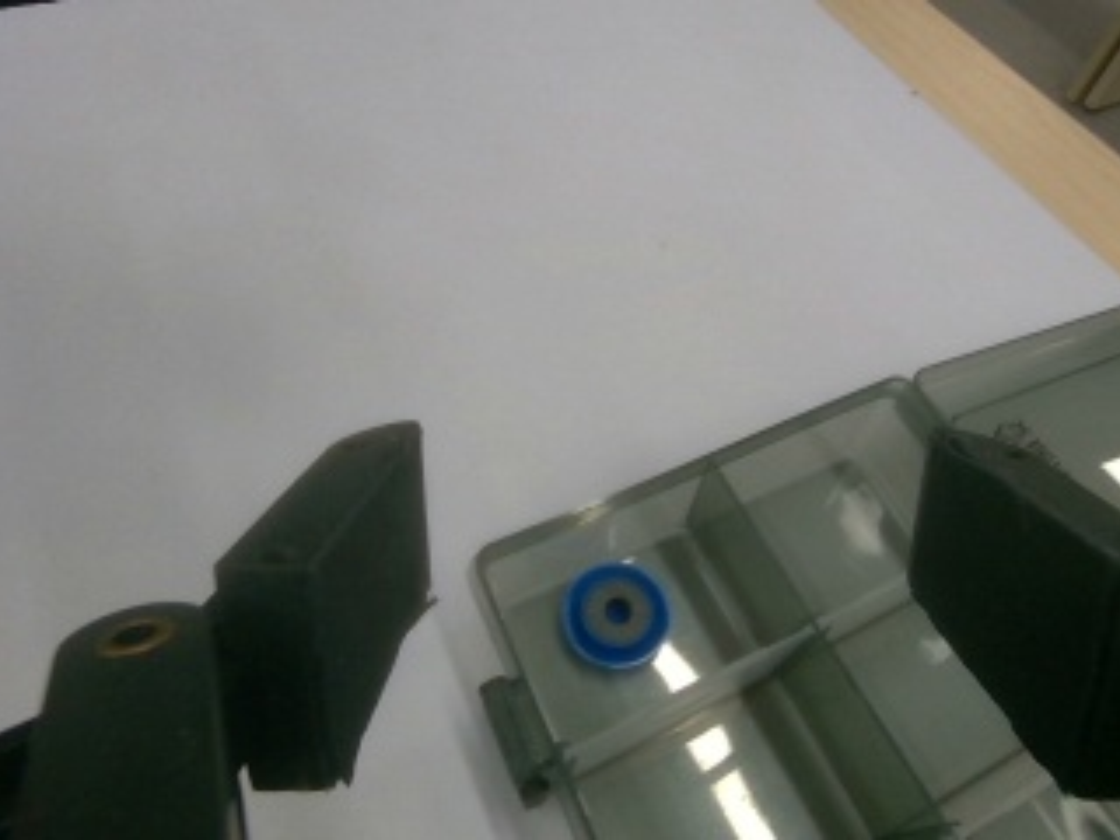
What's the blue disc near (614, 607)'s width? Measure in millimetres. 29 millimetres
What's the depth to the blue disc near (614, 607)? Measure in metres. 0.209 metres
